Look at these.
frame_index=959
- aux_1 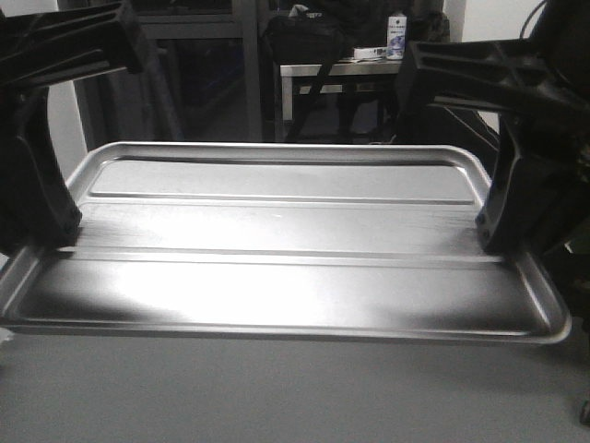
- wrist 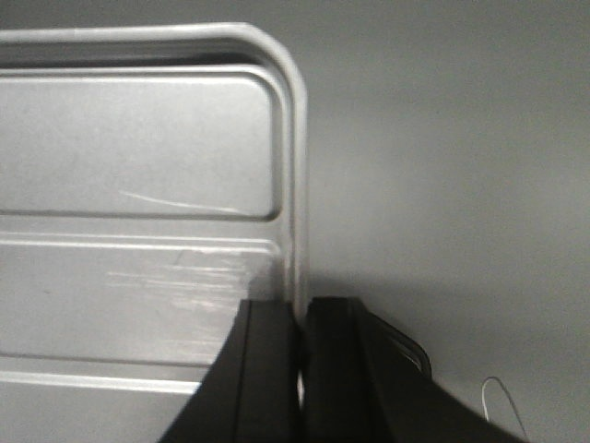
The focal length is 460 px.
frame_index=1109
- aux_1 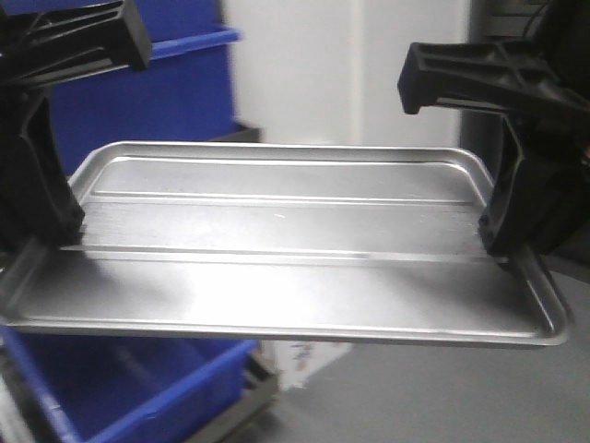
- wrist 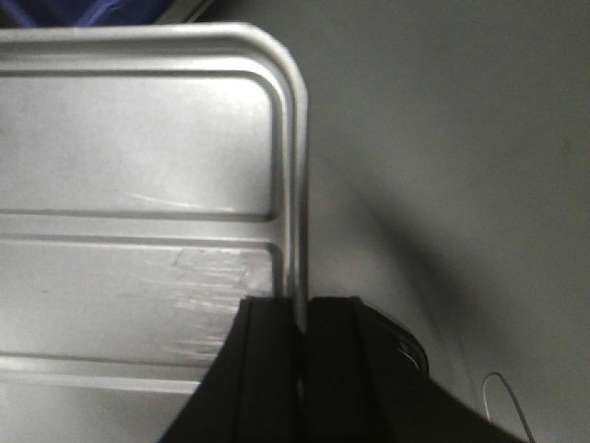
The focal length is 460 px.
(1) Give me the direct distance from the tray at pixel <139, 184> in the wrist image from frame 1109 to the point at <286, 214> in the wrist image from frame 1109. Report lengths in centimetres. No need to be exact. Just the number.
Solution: 4
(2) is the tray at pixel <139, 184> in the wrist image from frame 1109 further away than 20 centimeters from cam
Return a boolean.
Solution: False
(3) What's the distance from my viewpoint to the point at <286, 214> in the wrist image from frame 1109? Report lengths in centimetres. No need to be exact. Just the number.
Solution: 12
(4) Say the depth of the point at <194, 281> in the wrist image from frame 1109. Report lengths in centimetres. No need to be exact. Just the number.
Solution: 13
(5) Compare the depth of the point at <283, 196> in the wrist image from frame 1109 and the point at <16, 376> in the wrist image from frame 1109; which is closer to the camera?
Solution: point at <283, 196> in the wrist image from frame 1109
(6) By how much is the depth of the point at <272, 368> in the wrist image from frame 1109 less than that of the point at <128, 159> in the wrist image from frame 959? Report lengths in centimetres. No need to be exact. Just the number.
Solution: 4
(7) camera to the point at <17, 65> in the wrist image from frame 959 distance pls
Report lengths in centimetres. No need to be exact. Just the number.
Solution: 12
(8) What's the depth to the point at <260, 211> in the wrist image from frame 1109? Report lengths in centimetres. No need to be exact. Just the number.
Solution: 12
